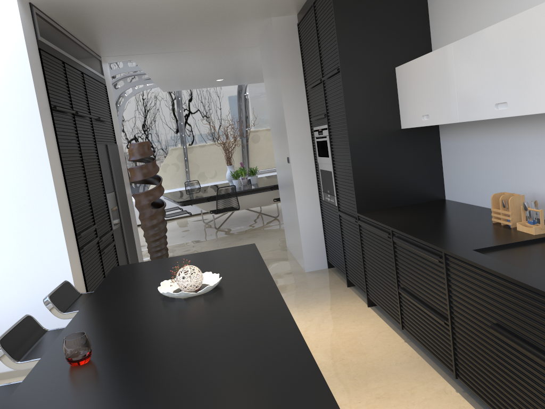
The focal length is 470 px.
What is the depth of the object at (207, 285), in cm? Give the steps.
Edge pixels: (158, 291), (221, 279)
Actual span ≈ 33.5 cm
Apparent span = √((221 - 158)² + (291 - 279)²) = 64 px
Depth = focal length × actual span / apparent span = 470 × 33.5 / 64 = 246.0 cm
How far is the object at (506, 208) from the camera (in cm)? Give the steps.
Edge pixels: (511, 193), (511, 227)
Actual span ≈ 21.6 cm
Apparent span = 227 - 193 = 34 px
Depth = focal length × actual span / apparent span = 470 × 21.6 / 34 = 298.6 cm
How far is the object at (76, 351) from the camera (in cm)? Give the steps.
Edge pixels: (77, 332), (77, 365)
Actual span ≈ 12.4 cm
Apparent span = 365 - 332 = 33 px
Depth = focal length × actual span / apparent span = 470 × 12.4 / 33 = 176.6 cm
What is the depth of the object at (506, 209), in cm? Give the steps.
Edge pixels: (504, 199), (507, 221)
Actual span ≈ 13.6 cm
Apparent span = √((507 - 504)² + (221 - 199)²) = 22 px
Depth = focal length × actual span / apparent span = 470 × 13.6 / 22 = 290.5 cm
